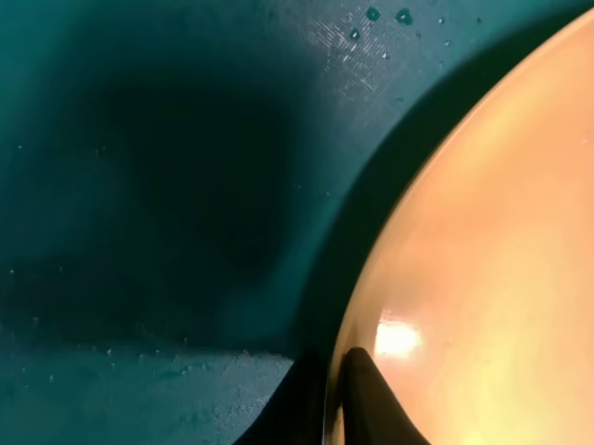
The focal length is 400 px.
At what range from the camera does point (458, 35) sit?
0.082m

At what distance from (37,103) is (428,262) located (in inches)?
3.48

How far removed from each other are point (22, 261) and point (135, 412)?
4.4 cm

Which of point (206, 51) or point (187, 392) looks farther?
point (187, 392)

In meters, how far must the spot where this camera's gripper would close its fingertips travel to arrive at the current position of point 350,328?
0.010

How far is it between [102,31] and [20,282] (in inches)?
2.16

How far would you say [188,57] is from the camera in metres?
0.080

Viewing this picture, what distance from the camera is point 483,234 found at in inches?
3.72

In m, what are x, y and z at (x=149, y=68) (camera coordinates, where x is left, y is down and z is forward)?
(0.028, -0.030, 0.080)

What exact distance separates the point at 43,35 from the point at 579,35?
0.109m

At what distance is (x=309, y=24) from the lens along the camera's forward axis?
0.079 metres

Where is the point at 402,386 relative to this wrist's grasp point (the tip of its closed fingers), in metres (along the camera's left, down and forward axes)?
(-0.019, 0.009, 0.008)

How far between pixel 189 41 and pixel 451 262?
0.075 m

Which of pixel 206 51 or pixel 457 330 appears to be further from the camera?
pixel 457 330

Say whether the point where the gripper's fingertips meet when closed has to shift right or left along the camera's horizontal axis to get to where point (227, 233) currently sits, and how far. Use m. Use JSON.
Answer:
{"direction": "left", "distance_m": 0.023}

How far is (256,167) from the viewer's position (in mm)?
87

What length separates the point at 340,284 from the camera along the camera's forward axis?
97 mm

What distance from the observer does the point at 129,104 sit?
82mm

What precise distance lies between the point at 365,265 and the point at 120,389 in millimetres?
66

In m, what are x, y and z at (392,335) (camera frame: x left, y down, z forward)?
(-0.024, 0.028, 0.099)

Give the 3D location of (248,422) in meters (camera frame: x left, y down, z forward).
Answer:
(0.013, 0.052, 0.106)

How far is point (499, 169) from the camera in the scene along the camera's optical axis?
0.297 ft

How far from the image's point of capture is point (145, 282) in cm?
9.3
